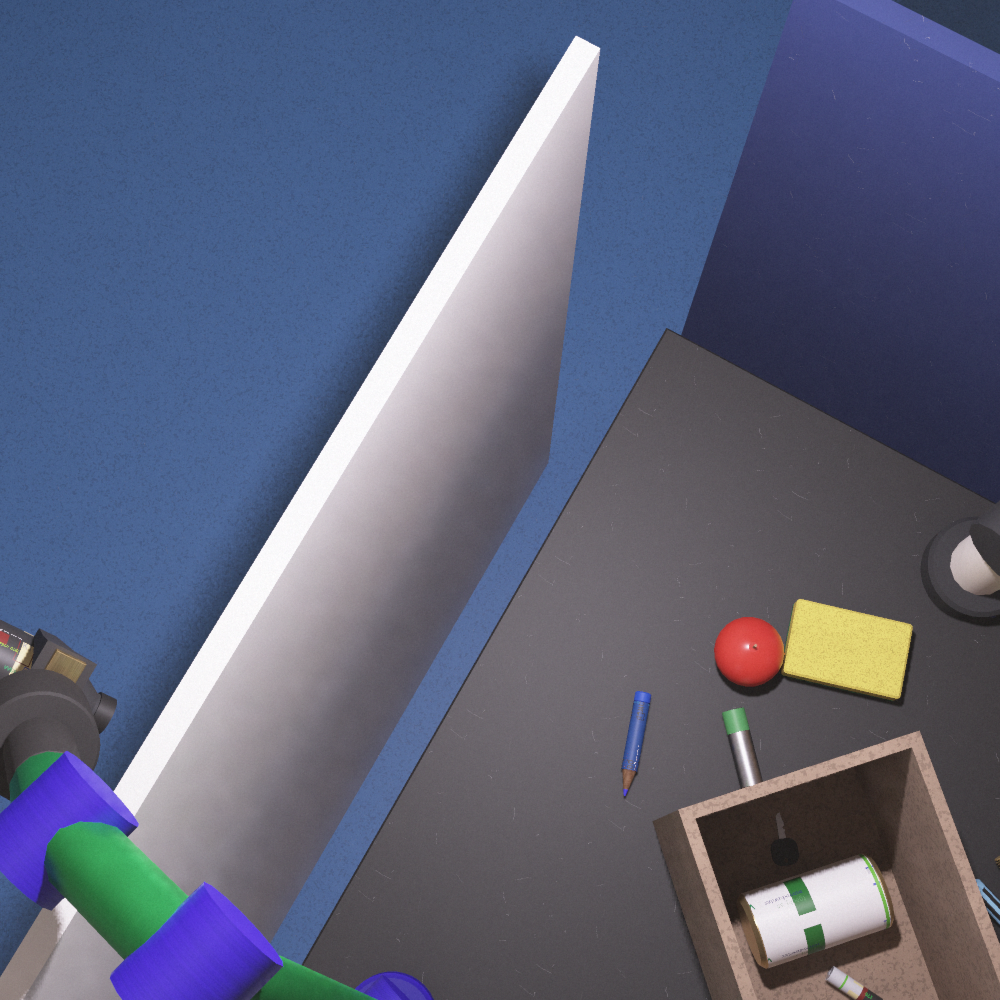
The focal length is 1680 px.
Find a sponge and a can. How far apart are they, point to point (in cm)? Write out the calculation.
Sponge: at (846, 650), depth ≈ 152.6 cm
Can: at (815, 910), depth ≈ 143.2 cm
Difference across the image ≈ 21.8 cm
Depth difference = 152.6 - 143.2 = 9.4 cm
Total distance = √(difference across the image² + depth difference²) = √(21.8² + 9.4²) = 23.7 cm
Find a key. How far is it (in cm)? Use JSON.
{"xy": [783, 846], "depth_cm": 150.5}
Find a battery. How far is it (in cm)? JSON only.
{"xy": [849, 985], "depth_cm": 146.8}
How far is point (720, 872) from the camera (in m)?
1.503
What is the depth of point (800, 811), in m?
1.516
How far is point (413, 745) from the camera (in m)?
2.296
